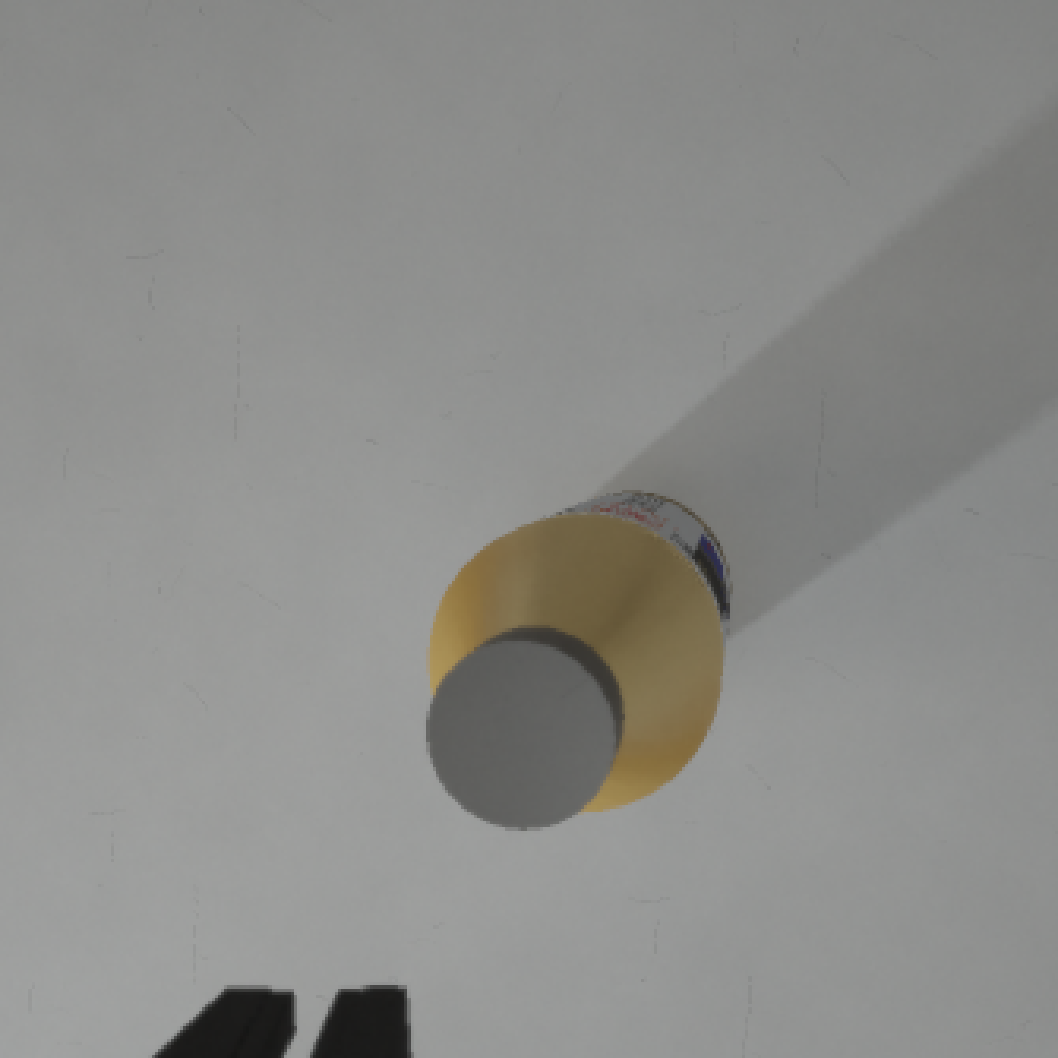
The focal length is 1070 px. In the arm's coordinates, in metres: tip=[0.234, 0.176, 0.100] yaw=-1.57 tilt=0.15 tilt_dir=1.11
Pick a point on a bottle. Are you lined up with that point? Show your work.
Bottle: at (551, 690)
Going straight down, the gripper lands at: (484, 787)
Error right in the image: about 0.010 m
Error up in the image: about 0.016 m
Image right, in the arm's axes = (cos(yaw), sin(yaw)) = (cos(-1.57), sin(-1.57)) = (0.001, -1.000)
Image up, in the arm's axes = (-sin(yaw), cos(yaw)) = (1.000, 0.001)
Move = error right * image right + error up * image up = 0.010 * (0.001, -1.000) + 0.016 * (1.000, 0.001) = (0.016, -0.010) m
New position = tip + move = (0.234, 0.176) + (0.016, -0.010) = (0.250, 0.166) m
Distance to move = sqrt(0.016^2 + (-0.010)^2) = 0.019 m
Lined up (within 0.02 m)? 0.019 < 0.02, so yes
